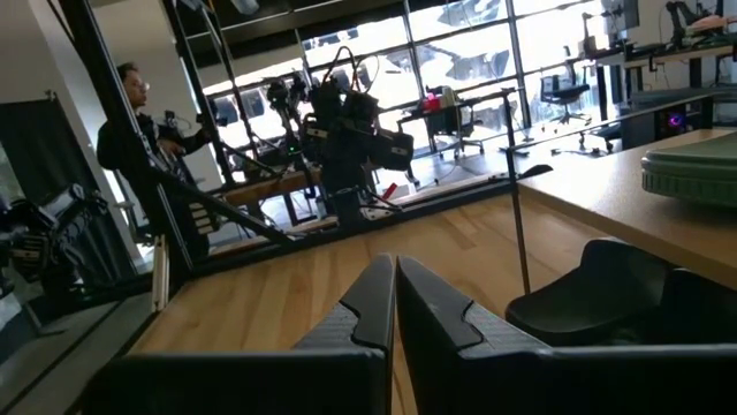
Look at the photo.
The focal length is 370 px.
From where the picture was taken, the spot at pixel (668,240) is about 19.6 cm away.
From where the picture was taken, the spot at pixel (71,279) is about 76.5 cm away.
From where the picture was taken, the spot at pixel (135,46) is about 318.9 cm away.
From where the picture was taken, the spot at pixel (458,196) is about 80.8 cm away.
